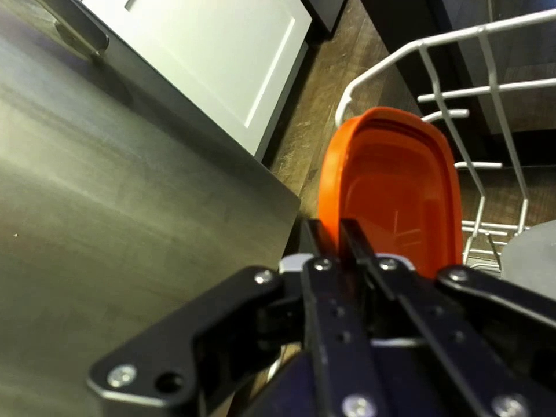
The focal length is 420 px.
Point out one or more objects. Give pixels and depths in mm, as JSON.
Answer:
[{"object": "steel panel", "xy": [28, 231], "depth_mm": 582}, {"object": "lid", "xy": [398, 180], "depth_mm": 231}]

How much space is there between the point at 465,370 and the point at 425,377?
0.01 m

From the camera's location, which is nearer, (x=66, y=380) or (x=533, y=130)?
(x=66, y=380)

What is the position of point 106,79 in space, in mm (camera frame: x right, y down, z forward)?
(-272, -205, 658)

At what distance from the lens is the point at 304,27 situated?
1301mm

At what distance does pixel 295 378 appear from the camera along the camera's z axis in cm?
8.7

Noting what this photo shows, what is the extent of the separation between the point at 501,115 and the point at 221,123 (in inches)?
33.48

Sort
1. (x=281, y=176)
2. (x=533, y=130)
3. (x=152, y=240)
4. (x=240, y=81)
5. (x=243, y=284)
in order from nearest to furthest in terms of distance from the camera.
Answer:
(x=243, y=284), (x=152, y=240), (x=533, y=130), (x=240, y=81), (x=281, y=176)

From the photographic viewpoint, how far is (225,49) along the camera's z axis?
1061 millimetres

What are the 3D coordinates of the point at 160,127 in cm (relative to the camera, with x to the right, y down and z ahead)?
(-20.9, -14.4, 74.4)

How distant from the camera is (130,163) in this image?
702mm

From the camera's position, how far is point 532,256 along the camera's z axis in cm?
28.2

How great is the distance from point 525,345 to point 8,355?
2.167 ft

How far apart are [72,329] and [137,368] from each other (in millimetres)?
645

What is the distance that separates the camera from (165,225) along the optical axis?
30.18 inches

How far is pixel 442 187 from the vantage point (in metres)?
0.23

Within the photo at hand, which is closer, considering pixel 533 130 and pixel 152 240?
pixel 152 240

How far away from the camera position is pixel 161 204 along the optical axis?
0.76m
